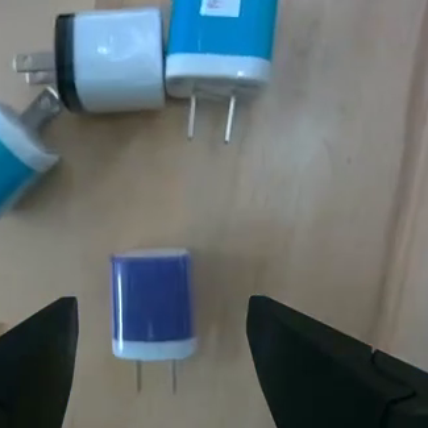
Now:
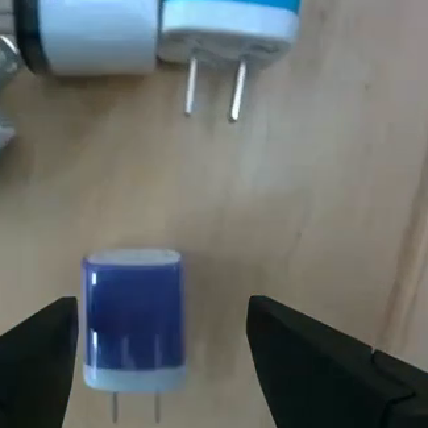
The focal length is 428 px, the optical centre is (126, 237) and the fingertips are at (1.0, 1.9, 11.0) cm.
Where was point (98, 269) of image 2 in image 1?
[121, 261]
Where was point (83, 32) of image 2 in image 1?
[107, 81]
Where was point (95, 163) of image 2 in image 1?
[121, 180]
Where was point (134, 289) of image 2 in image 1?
[151, 277]
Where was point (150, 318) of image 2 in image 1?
[164, 300]
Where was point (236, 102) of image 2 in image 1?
[228, 128]
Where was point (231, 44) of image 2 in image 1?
[220, 84]
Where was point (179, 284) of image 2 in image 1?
[187, 273]
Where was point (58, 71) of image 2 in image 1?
[90, 110]
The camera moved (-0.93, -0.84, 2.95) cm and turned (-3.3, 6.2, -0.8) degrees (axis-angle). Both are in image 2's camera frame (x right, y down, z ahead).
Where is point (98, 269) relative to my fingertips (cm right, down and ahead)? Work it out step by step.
Same point in image 1: (121, 261)
Lens distortion: small
With the camera's turn undone = (121, 261) rotated by (3.3, -6.2, 0.8) degrees = (74, 236)
Shift in y = 236 - 269 = -33 px
Pixels from centre = 236 - 237 = -1 px
Depth = (focal length · move down - pixels from centre · move ahead) / shift = (428 · (-0.84) - (-1) · 2.95) / (-33) = (-359.52 - (-2.95)) / (-33) = -356.57 / (-33) = 10.8 cm
Right of the camera = (x - centre x) · depth / focal length = (98 - 126) · 10.8 / 428 = -0.7 cm
Down from the camera = (y - centre y) · depth / focal length = (269 - 237) · 10.8 / 428 = 0.8 cm
From the fingertips = (right, down, depth) - fingertips = (-0.7, 0.8, 10.8) - (1.0, 1.9, 11.0) = (-1.7, -1.1, -0.2) cm
Is that point where the fingertips would close? maybe
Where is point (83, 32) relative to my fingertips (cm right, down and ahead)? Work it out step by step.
Same point in image 1: (107, 81)
Lens distortion: small
With the camera's turn undone = (107, 81) rotated by (3.3, -6.2, 0.8) degrees = (62, 50)
Shift in x = 62 - 83 = -21 px
Pixels from centre = 62 - 126 = -64 px
Depth = (focal length · move right - pixels from centre · move ahead) / shift = (428 · (-0.93) - (-64) · 2.95) / (-21) = (-398.04 - (-188.8)) / (-21) = -209.24 / (-21) = 10.0 cm
Right of the camera = (x - centre x) · depth / focal length = (83 - 126) · 10.0 / 428 = -1.0 cm
Down from the camera = (y - centre y) · depth / focal length = (32 - 237) · 10.0 / 428 = -4.8 cm
From the fingertips = (right, down, depth) - fingertips = (-1.0, -4.8, 10.0) - (1.0, 1.9, 11.0) = (-2.0, -6.7, -1.0) cm
Is that point where the fingertips would close? no
